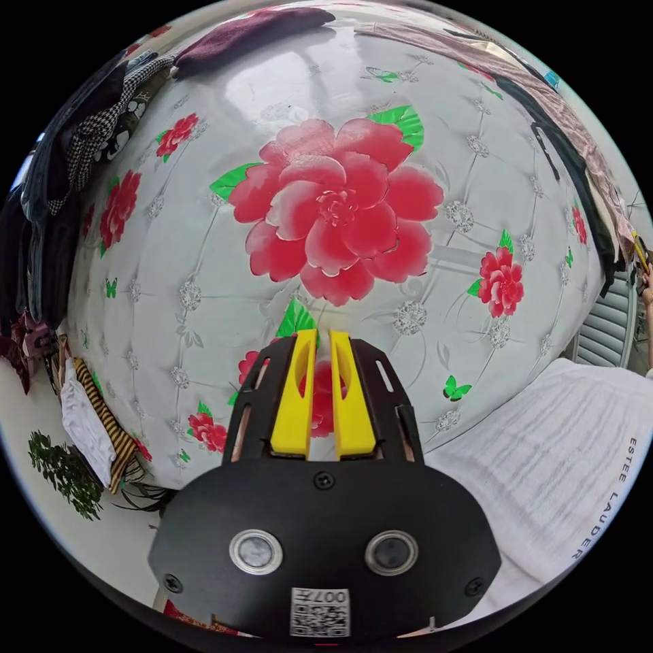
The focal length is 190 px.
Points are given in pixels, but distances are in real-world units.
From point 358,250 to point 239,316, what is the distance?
0.441 ft

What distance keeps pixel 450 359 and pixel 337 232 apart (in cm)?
17.5

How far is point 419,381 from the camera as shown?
7.54 inches

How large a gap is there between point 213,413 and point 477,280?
1.180 ft

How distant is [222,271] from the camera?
0.578 ft

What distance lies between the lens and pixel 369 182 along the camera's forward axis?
0.143m

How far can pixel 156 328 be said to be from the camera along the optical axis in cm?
19.9

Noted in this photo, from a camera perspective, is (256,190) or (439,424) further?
(439,424)

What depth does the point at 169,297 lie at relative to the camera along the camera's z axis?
0.187 m

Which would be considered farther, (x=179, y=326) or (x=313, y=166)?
(x=179, y=326)

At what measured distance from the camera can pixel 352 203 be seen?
150mm

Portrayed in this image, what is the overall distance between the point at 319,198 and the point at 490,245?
0.188m

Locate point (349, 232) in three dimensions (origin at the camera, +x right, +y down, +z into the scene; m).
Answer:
(0.020, -0.089, 0.158)

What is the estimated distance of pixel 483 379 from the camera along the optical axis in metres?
0.186

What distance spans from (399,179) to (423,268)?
0.091m

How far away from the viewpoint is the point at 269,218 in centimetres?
15.9

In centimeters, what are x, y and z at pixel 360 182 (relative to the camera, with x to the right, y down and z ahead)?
(3.0, -13.8, 14.4)

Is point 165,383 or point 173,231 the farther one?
point 165,383

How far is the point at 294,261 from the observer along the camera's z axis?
169 mm

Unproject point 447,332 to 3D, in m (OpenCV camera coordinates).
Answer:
(0.125, 0.000, 0.178)

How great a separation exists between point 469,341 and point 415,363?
6.9cm
